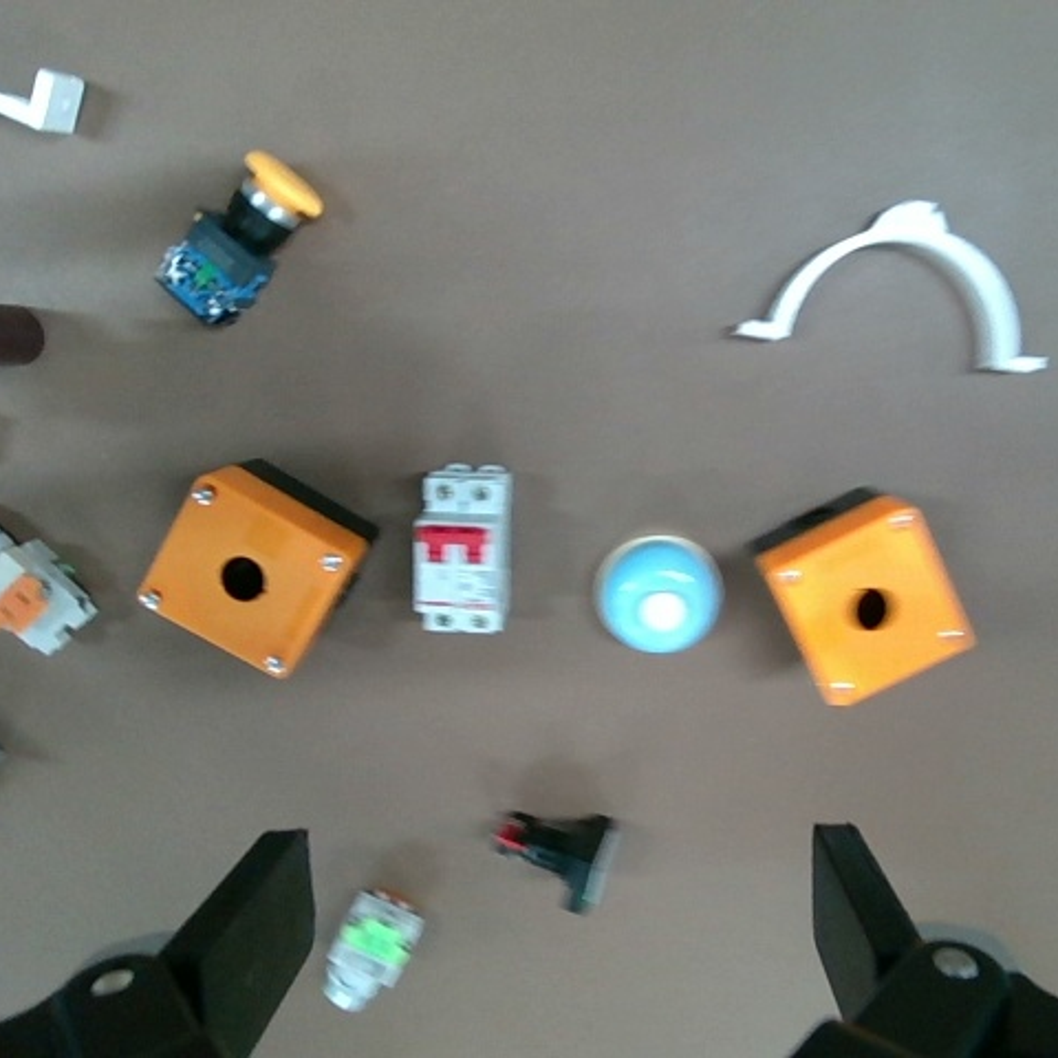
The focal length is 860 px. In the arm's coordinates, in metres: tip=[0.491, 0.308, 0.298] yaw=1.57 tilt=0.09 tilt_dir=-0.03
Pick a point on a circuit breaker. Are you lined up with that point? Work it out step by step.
Circuit breaker: at (463, 527)
Where the gripper would land: (593, 529)
Gap right in the image ≈ -0.057 m
Gap up in the image ≈ 0.016 m
Image right, in the arm's axes = (cos(yaw), sin(yaw)) = (cos(1.57), sin(1.57)) = (0.001, 1.000)
Image up, in the arm's axes = (-sin(yaw), cos(yaw)) = (-1.000, 0.001)
Move = gap right × image right + gap up × image up = -0.057 × (0.001, 1.000) + 0.016 × (-1.000, 0.001) = (-0.016, -0.057) m
Goal = tip + move = (0.491, 0.308) + (-0.016, -0.057) = (0.475, 0.251) m
Length of the move = √((-0.016)² + (-0.057)²) = 0.059 m
Lined up (within 0.02 m)? 0.059 ≥ 0.02, so no
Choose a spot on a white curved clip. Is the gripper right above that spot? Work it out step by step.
White curved clip: at (913, 225)
Where the gripper would land: (593, 529)
Gap right in the image ≈ 0.158 m
Gap up in the image ≈ 0.152 m
Image right, in the arm's axes = (cos(yaw), sin(yaw)) = (cos(1.57), sin(1.57)) = (0.001, 1.000)
Image up, in the arm's axes = (-sin(yaw), cos(yaw)) = (-1.000, 0.001)
Move = gap right × image right + gap up × image up = 0.158 × (0.001, 1.000) + 0.152 × (-1.000, 0.001) = (-0.152, 0.158) m
Goal = tip + move = (0.491, 0.308) + (-0.152, 0.158) = (0.339, 0.466) m
Length of the move = √((-0.152)² + 0.158²) = 0.219 m
Lined up (within 0.02 m)? 0.219 ≥ 0.02, so no
